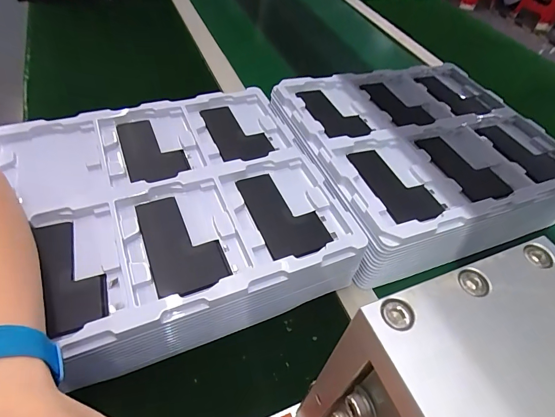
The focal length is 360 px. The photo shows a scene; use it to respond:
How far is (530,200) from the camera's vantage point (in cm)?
38.9

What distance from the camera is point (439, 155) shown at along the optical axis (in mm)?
429

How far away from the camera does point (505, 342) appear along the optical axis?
10.2cm

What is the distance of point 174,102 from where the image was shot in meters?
0.437

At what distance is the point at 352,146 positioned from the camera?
40.9 centimetres

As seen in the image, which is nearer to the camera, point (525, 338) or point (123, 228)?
point (525, 338)

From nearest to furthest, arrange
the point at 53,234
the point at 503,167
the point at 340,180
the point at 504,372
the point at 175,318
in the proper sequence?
the point at 504,372 → the point at 175,318 → the point at 53,234 → the point at 340,180 → the point at 503,167

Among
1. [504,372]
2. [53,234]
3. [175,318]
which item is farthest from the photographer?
[53,234]

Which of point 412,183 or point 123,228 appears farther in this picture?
point 412,183

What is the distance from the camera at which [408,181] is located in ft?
1.271

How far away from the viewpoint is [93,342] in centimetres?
25.8

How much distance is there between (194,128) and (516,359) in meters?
0.381

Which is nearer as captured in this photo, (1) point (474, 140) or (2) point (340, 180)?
(2) point (340, 180)

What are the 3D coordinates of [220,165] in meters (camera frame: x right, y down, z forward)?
(-0.060, -0.046, 0.381)

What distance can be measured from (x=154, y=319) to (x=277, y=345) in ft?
0.420

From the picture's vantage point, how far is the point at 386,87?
52.6 centimetres

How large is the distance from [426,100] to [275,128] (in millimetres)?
228

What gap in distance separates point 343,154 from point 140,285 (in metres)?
0.249

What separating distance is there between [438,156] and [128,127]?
0.371 m

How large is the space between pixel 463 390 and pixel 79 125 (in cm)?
44.5

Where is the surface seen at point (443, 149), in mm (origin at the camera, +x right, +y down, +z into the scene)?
(203, -72, 440)

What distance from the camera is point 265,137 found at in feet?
1.419

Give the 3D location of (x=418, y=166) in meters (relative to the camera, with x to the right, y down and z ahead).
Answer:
(0.161, -0.048, 0.408)
